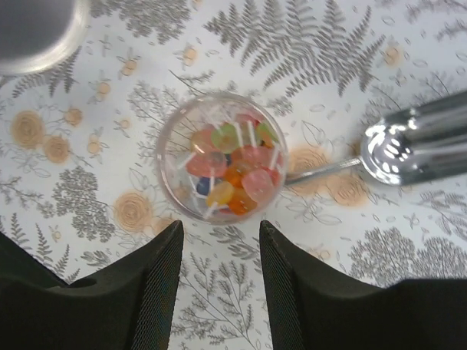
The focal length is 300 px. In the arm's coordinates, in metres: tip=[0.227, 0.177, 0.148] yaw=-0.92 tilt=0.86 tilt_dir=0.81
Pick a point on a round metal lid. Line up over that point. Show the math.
Round metal lid: at (26, 36)
Spot straight below the gripper: (238, 212)
Offset right in the image ~ -0.103 m
Offset up in the image ~ 0.099 m
Image right, in the arm's axes = (cos(yaw), sin(yaw)) = (cos(-0.92), sin(-0.92)) = (0.606, -0.796)
Image up, in the arm's axes = (-sin(yaw), cos(yaw)) = (0.796, 0.606)
Move = offset right * image right + offset up * image up = -0.103 * (0.606, -0.796) + 0.099 * (0.796, 0.606) = (0.016, 0.142) m
Goal = tip + move = (0.227, 0.177) + (0.016, 0.142) = (0.243, 0.319) m
Distance to move = sqrt(0.016**2 + 0.142**2) = 0.143 m
Already lined up (within 0.02 m)? 0.143 >= 0.02, so no
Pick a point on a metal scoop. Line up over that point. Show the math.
Metal scoop: at (418, 145)
Spot straight below the gripper: (238, 212)
Offset right in the image ~ 0.132 m
Offset up in the image ~ 0.049 m
Image right, in the arm's axes = (cos(yaw), sin(yaw)) = (cos(-0.92), sin(-0.92)) = (0.606, -0.796)
Image up, in the arm's axes = (-sin(yaw), cos(yaw)) = (0.796, 0.606)
Move = offset right * image right + offset up * image up = 0.132 * (0.606, -0.796) + 0.049 * (0.796, 0.606) = (0.119, -0.075) m
Goal = tip + move = (0.227, 0.177) + (0.119, -0.075) = (0.346, 0.102) m
Distance to move = sqrt(0.119**2 + (-0.075)**2) = 0.141 m
Already lined up (within 0.02 m)? 0.141 >= 0.02, so no
